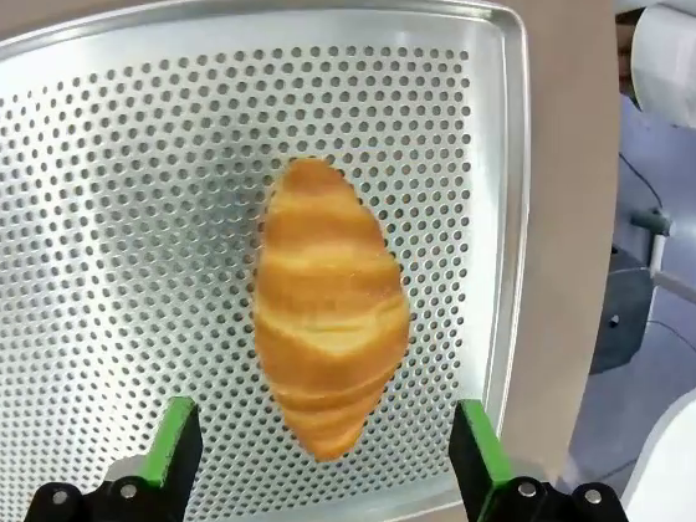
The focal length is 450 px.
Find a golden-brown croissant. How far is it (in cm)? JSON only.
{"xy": [328, 305], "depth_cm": 16.9}
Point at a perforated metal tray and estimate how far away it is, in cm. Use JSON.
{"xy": [75, 223], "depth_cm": 18.2}
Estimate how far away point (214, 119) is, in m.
0.181
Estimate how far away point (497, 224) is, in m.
0.223
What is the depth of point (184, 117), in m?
0.177
